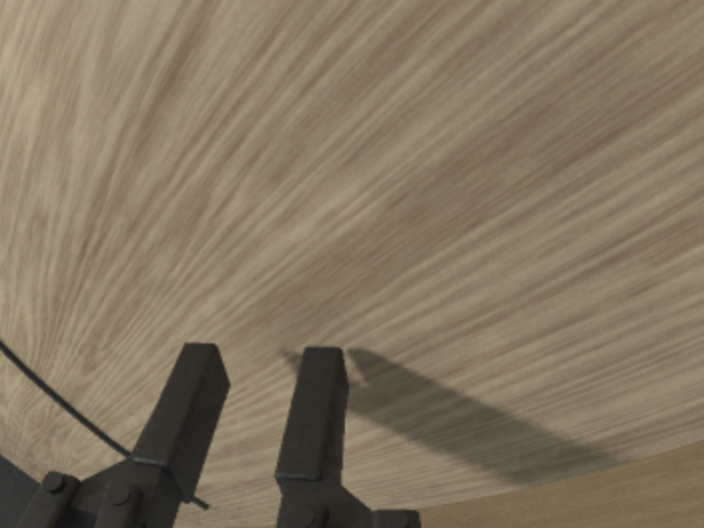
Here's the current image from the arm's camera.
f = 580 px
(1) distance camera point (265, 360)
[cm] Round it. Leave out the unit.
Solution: 15
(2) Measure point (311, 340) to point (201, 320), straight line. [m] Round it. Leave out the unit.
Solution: 0.03
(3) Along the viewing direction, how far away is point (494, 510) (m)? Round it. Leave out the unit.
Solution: 2.21
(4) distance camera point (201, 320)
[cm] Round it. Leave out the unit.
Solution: 15
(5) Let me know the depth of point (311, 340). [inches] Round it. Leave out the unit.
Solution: 5
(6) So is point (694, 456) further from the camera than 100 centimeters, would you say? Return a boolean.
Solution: true
